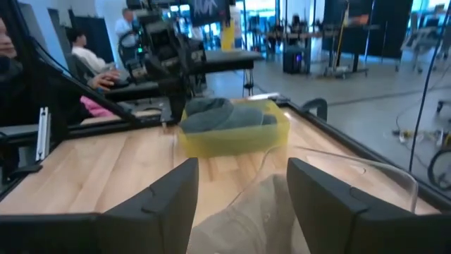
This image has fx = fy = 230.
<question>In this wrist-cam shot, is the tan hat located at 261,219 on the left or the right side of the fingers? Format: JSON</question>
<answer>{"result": "right"}</answer>
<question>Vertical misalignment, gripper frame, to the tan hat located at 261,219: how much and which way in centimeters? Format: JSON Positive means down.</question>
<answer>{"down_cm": 8.6}</answer>
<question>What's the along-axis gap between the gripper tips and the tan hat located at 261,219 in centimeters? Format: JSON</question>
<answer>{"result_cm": 6.0}</answer>
